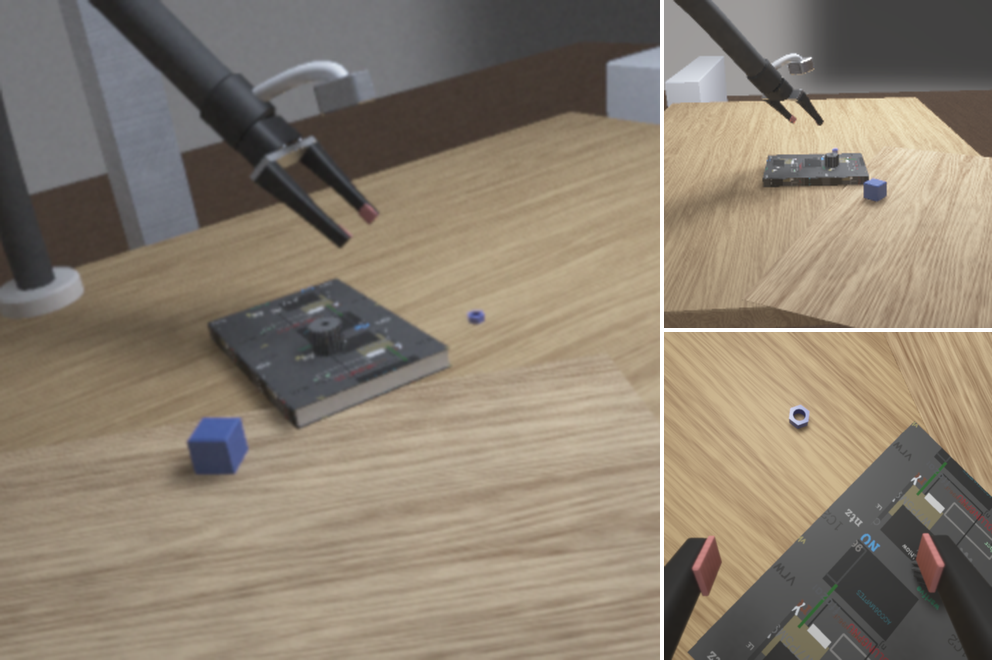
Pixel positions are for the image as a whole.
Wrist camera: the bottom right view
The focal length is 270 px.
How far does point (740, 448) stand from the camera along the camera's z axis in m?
0.181

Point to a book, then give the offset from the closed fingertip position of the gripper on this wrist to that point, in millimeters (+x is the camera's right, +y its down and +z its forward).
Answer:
[864, 568], offset (24, 26, 69)

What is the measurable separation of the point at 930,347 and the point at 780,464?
0.495 ft

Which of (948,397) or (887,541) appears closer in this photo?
(887,541)

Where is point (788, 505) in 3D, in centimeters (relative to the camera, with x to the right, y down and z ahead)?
(-2.6, 0.6, 17.9)

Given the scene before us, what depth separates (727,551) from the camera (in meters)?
0.169

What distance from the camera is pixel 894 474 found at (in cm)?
17.6

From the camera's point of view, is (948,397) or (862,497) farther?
(948,397)

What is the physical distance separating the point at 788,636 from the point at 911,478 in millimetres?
120

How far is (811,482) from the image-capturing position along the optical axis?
0.184 metres

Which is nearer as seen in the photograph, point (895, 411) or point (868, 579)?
point (868, 579)

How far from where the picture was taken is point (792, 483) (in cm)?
18.2

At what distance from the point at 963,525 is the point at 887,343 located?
0.481 feet

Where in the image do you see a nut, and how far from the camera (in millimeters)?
[800,411], 188 millimeters

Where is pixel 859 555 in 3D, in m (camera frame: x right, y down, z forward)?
(0.019, 0.035, 0.164)

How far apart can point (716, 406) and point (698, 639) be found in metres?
0.145

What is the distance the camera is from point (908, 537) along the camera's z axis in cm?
17.0

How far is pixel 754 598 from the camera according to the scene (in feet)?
0.496

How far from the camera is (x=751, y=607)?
0.150 meters
